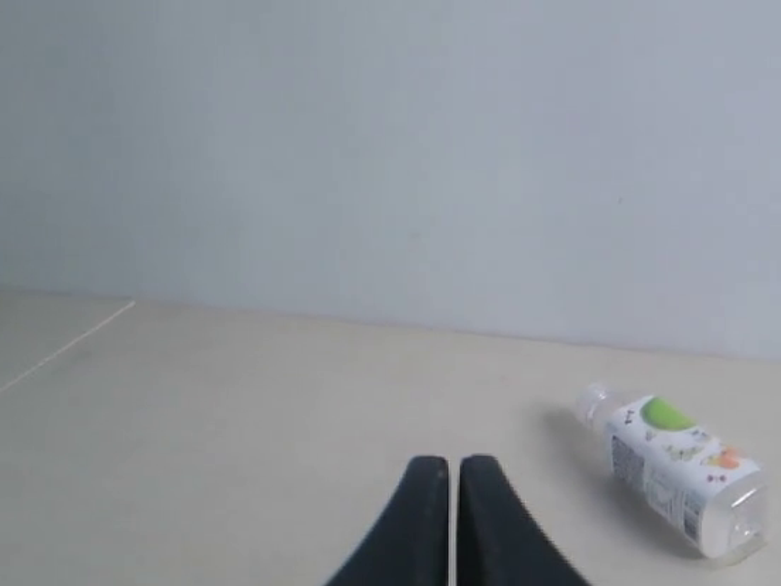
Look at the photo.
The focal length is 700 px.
### Ignore everything else; how wide is the bottle, in meters?
0.071 m

